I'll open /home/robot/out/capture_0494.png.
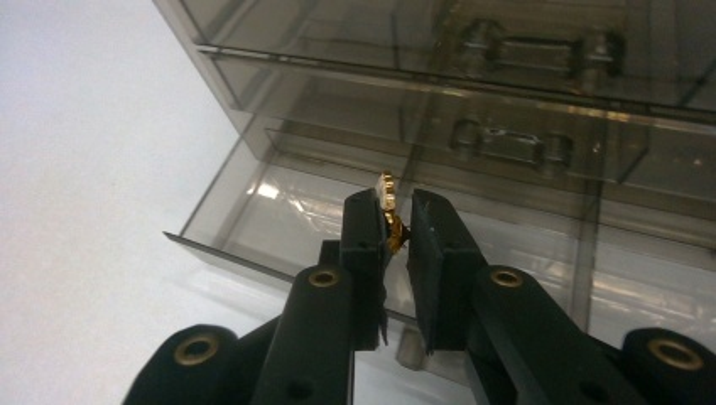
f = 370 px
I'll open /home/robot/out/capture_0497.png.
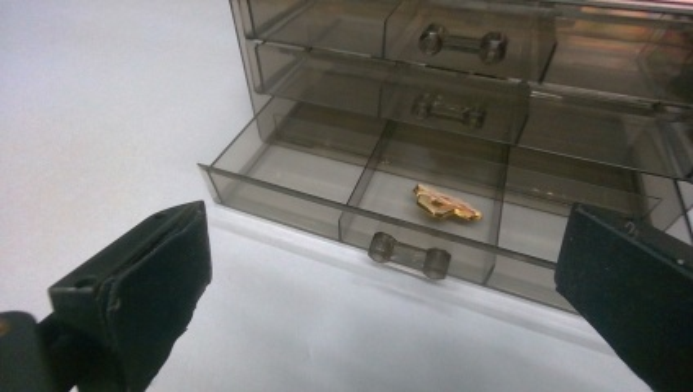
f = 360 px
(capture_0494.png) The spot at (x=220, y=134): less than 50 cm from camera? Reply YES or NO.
YES

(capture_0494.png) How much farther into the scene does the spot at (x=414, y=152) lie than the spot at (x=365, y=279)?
6.8 cm

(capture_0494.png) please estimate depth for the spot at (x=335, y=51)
11.4 cm

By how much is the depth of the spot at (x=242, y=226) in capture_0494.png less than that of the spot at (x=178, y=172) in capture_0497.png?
4.7 cm

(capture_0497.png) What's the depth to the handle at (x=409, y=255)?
15.6 cm

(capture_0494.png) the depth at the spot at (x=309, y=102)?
13.9 cm

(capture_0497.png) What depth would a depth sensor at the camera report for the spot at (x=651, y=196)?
17.3 cm

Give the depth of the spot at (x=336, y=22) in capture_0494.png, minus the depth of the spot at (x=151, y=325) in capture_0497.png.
4.0 cm

